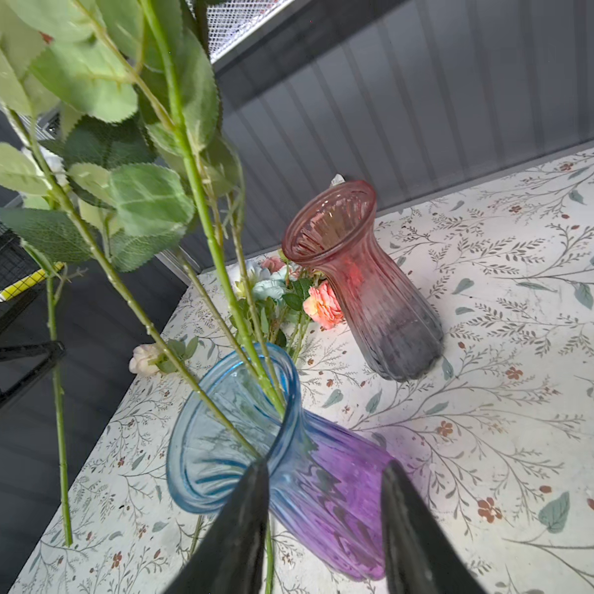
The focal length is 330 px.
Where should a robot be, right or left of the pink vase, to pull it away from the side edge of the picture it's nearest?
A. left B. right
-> A
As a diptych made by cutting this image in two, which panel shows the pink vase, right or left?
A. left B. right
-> B
